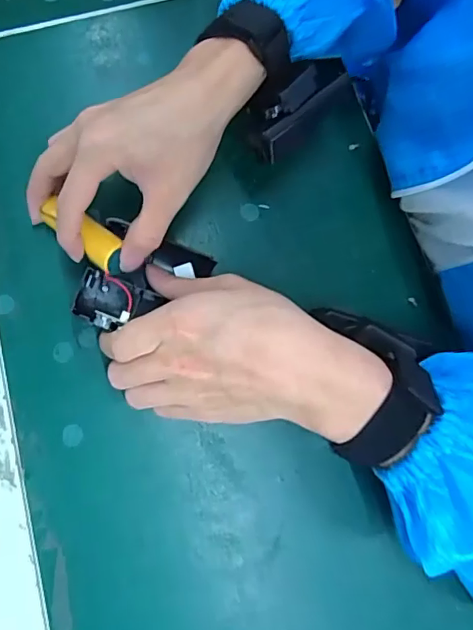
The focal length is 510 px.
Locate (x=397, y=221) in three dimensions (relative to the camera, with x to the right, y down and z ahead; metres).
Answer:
(0.111, -0.073, 0.391)

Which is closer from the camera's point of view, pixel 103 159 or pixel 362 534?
pixel 103 159

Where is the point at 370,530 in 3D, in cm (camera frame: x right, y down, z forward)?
(7.3, 11.9, 36.4)

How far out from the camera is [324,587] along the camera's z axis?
36.0 cm

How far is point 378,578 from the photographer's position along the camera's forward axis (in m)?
0.36

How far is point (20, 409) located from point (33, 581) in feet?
0.31

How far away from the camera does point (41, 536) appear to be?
12.97 inches

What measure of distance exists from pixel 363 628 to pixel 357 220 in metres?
0.25

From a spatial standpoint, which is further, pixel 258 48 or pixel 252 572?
pixel 252 572

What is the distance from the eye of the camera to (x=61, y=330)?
1.112 feet

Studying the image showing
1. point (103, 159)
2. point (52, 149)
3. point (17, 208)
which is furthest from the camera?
point (17, 208)

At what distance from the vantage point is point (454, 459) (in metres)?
0.29

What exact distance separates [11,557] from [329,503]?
19.5 centimetres

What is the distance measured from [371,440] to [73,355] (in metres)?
0.18

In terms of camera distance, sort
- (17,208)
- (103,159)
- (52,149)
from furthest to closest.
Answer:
(17,208), (52,149), (103,159)

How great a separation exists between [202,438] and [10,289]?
160 mm

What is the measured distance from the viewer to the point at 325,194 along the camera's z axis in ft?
1.26

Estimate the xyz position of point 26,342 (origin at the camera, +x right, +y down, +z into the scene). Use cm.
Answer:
(-14.1, 1.6, 33.3)

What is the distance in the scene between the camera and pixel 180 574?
0.34 metres

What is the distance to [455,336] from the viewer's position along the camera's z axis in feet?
1.22

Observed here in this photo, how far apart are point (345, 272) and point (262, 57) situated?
0.541ft

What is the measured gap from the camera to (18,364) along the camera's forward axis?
13.00 inches

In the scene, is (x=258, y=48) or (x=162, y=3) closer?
(x=258, y=48)
